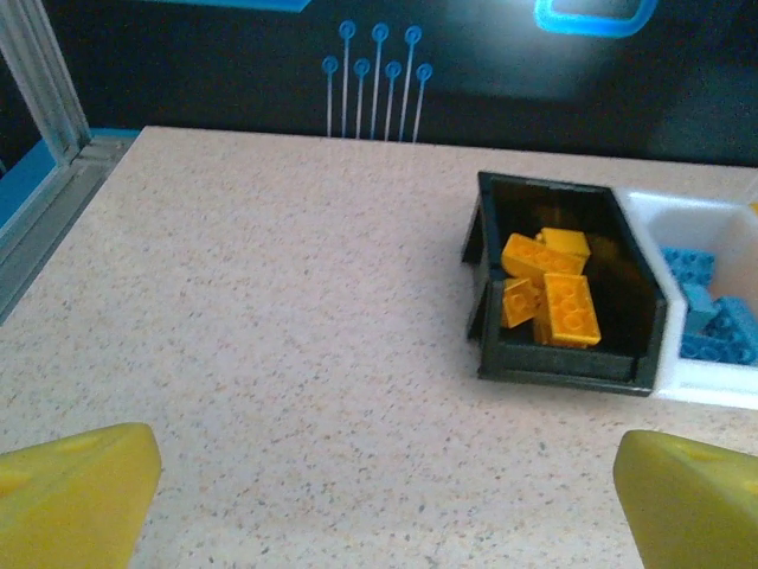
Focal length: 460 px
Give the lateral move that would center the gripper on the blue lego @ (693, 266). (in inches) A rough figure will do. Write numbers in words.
eleven inches right

